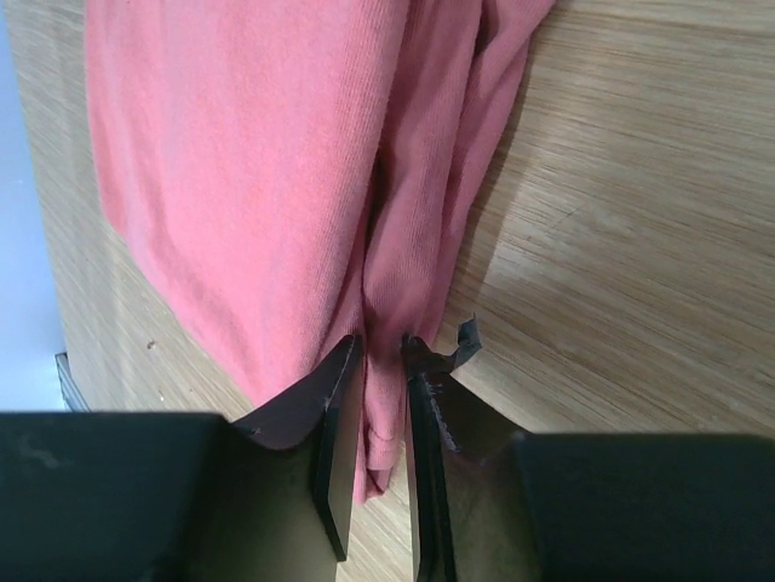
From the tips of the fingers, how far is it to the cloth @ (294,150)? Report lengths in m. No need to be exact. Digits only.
0.06
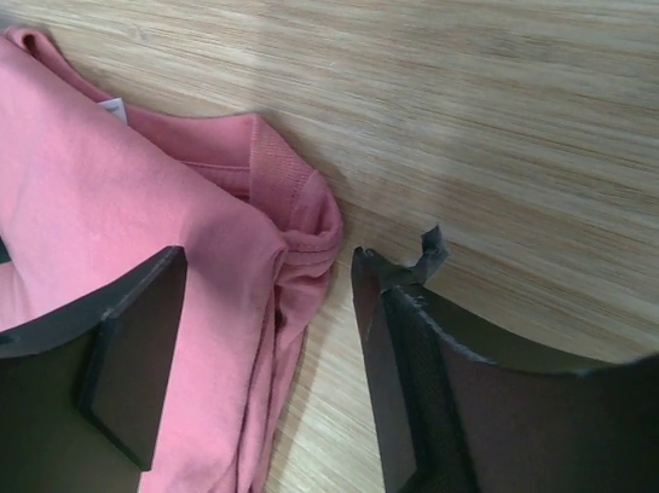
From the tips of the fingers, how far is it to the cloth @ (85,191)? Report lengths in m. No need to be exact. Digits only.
0.09
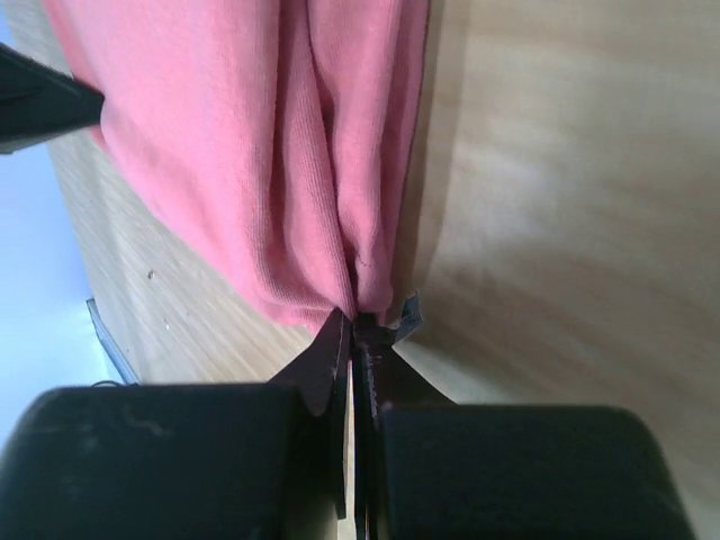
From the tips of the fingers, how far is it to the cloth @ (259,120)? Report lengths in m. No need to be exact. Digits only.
0.07
